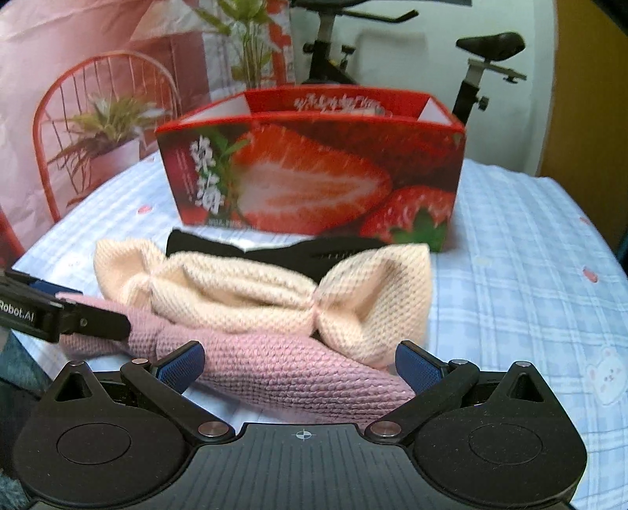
Say the depth of the point at (291, 319).
A. 46 cm
B. 17 cm
C. 28 cm
D. 11 cm
B
which one is more distant the point at (87, 270) or the point at (323, 177)
A. the point at (323, 177)
B. the point at (87, 270)
B
is the point at (484, 356) more distant from the lens than the point at (280, 369)
A. No
B. Yes
B
Depth estimate for the point at (402, 79), please.
A. 68 cm
B. 157 cm
C. 104 cm
D. 45 cm
C
please estimate depth for the point at (422, 352)
A. 3 cm
B. 21 cm
C. 11 cm
D. 5 cm
C
